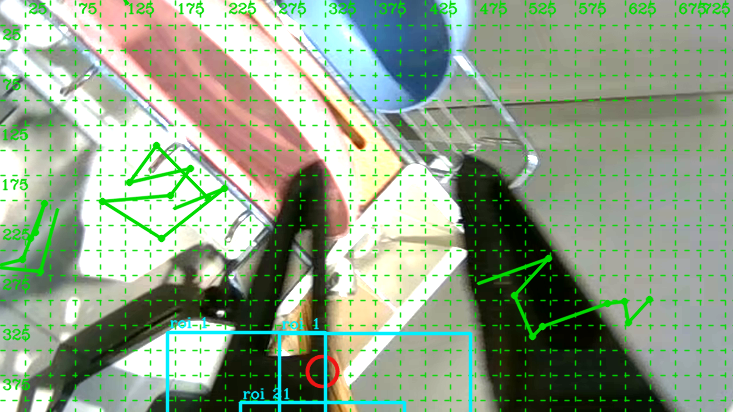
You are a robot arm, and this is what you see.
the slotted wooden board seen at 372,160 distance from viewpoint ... 37.8 centimetres
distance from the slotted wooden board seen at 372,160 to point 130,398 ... 48.1 centimetres
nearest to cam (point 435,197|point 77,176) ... Point 435,197
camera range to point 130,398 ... 66.5 centimetres
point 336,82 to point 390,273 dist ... 14.8 centimetres
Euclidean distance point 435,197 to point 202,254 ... 59.6 centimetres
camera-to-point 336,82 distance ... 36.2 centimetres
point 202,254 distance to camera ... 89.8 centimetres
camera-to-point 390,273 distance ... 42.6 centimetres
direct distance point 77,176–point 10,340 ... 27.1 centimetres
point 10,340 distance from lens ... 83.5 centimetres
